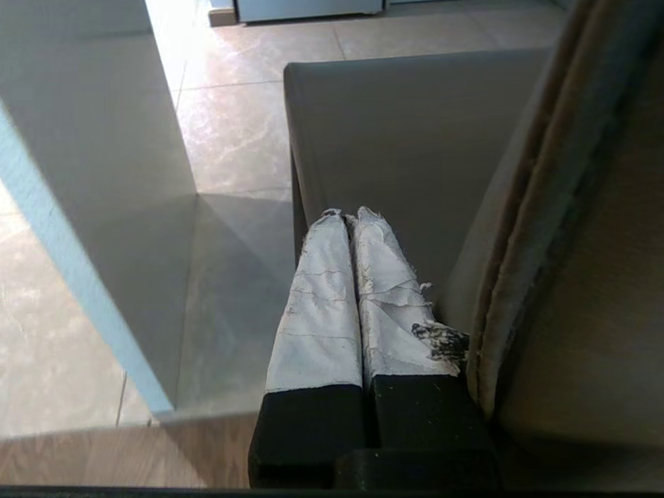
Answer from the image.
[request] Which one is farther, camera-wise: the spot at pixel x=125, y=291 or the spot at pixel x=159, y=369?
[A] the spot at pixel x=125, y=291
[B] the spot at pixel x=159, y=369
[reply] [B]
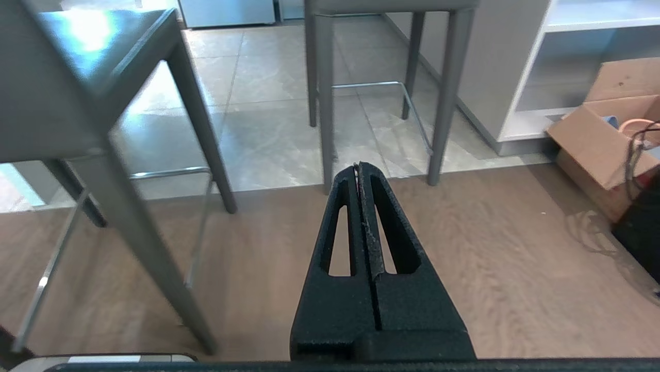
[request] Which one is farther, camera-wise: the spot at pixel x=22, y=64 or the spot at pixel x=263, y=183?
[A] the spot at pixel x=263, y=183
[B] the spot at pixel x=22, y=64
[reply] [A]
